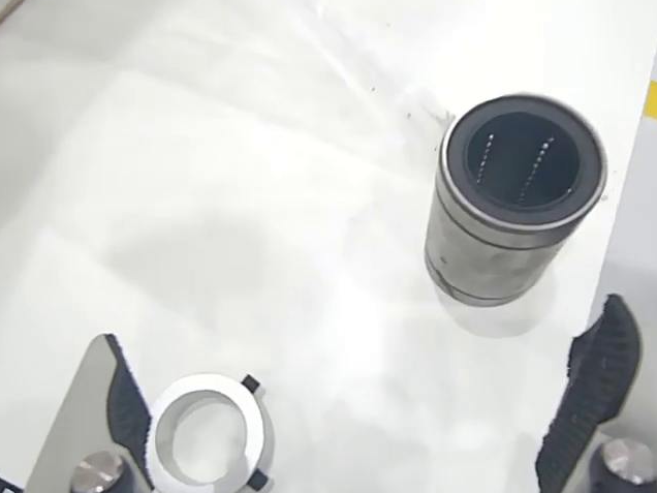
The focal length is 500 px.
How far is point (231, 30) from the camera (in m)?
0.27
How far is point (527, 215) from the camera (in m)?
0.14
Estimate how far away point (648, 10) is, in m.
0.25
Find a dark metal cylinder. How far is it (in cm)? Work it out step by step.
Position in the image: (522, 171)
Opposite edges: (440, 149), (563, 242)
Size in pixels = √((563 - 440)² + (242 - 149)²) = 154 px
Real size ≈ 4.8 cm
Depth = focal length · real size / size in pixels = 500 · 4.8 / 154 = 15.6 cm
